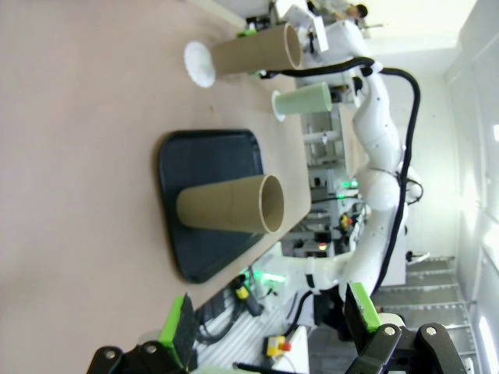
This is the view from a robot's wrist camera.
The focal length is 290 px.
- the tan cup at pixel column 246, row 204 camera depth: 0.371 m
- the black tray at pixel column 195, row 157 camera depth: 0.500 m
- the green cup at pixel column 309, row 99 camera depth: 0.771 m
